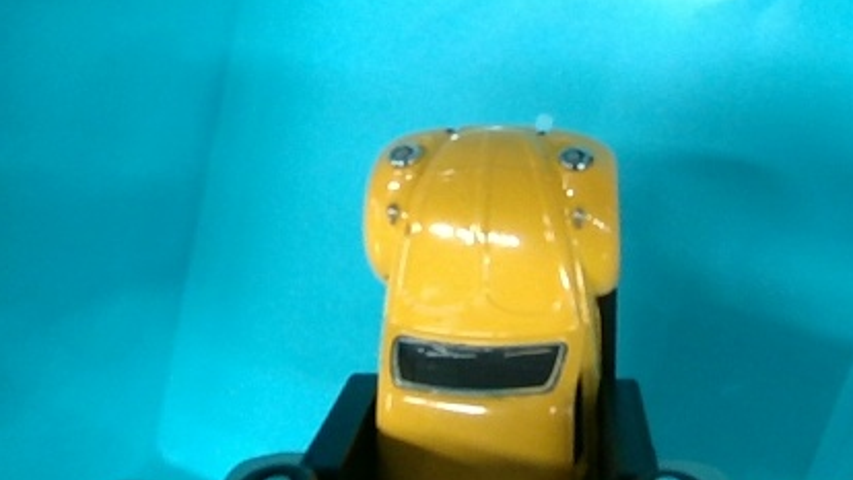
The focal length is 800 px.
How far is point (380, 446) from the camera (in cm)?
14.0
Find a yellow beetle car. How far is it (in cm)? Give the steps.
Position in the image: (491, 221)
Edge pixels: (380, 380), (600, 380)
Apparent size = 600 - 380 = 220 px
Actual size: about 3.9 cm
Distance = focal length * actual size / apparent size = 800 * 3.9 / 220 = 14.2 cm
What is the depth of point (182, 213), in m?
0.268
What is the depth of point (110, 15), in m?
0.212
